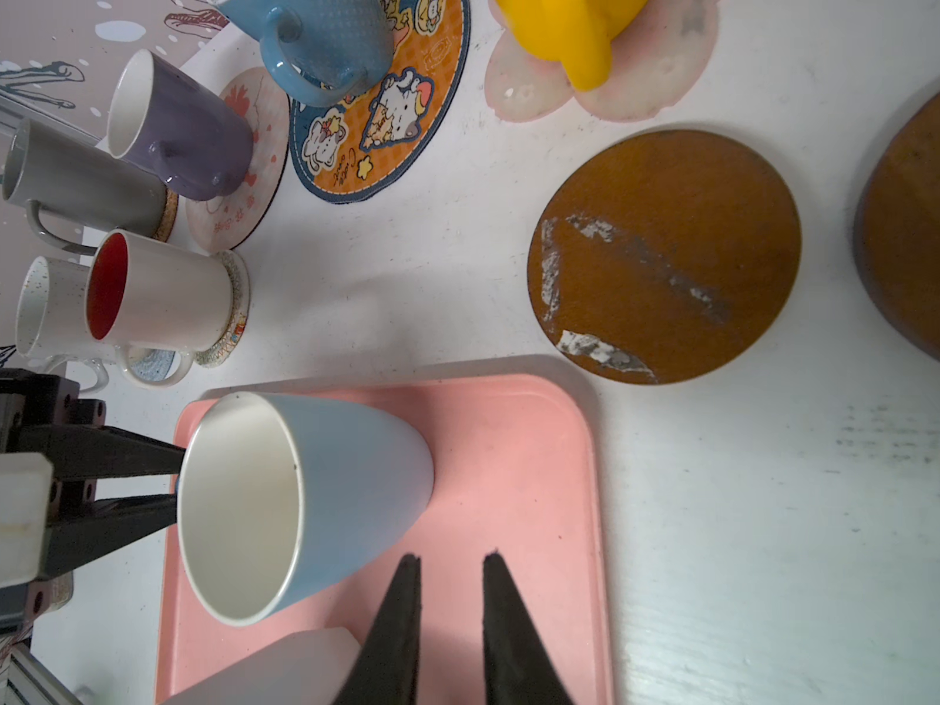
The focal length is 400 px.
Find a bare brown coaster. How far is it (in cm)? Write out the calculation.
Location: (665, 245)
Edge pixels: (577, 170), (751, 343)
Size in pixels = sqrt((751 - 577)^2 + (343 - 170)^2) = 245 px
Physical size ≈ 10.7 cm
Depth = focal length * physical size / size in pixels = 400 * 10.7 / 245 = 17.5 cm
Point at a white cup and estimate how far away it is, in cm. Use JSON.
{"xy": [160, 289], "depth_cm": 30.6}
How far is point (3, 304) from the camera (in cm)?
59.7
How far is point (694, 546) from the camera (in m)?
0.166
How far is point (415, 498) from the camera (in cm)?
20.5
